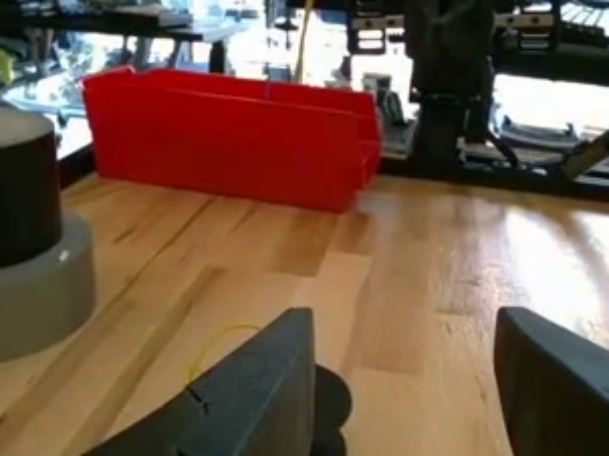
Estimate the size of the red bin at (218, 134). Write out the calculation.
Real size ≈ 30.0 cm
Edge pixels: (88, 119), (380, 156)
Size in the image = sqrt((380 - 88)^2 + (156 - 119)^2) = 294 px
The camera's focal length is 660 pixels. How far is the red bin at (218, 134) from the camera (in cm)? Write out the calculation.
Depth = focal length * real size / size in the image = 660 * 30.0 / 294 = 67.3 cm
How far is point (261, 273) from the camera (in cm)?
52.1
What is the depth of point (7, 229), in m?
0.387
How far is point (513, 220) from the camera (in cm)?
67.1
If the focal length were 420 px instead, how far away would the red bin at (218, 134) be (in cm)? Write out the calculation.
Depth = focal length * real size / size in the image = 420 * 30.0 / 294 = 42.9 cm
